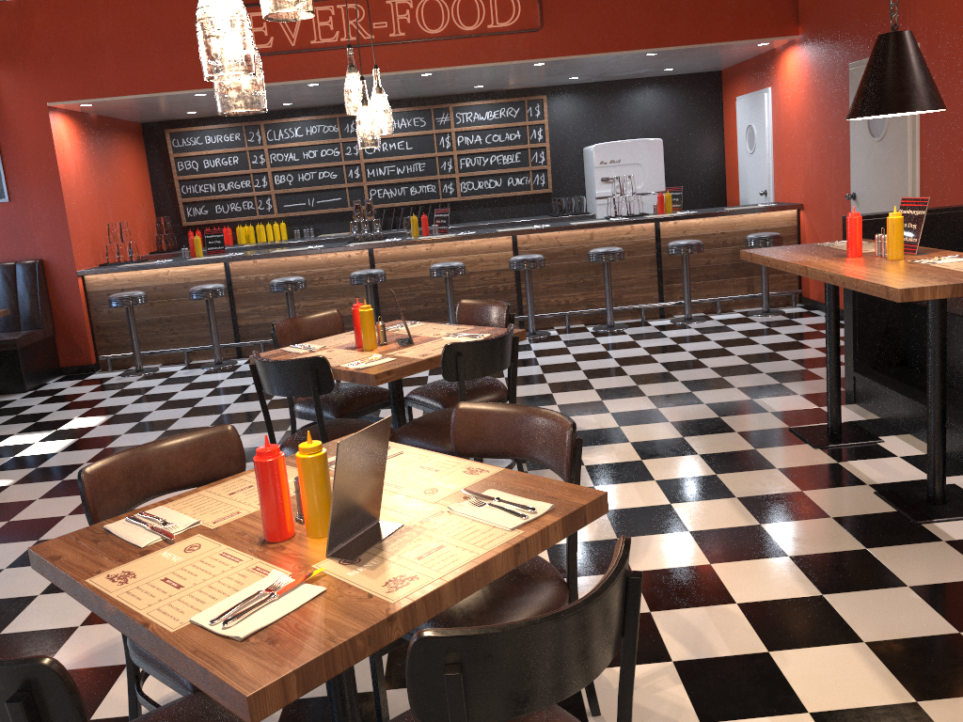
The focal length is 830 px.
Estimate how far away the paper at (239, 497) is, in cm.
216.2
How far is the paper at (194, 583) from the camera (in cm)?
170.4
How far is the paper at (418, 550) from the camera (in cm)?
173.6
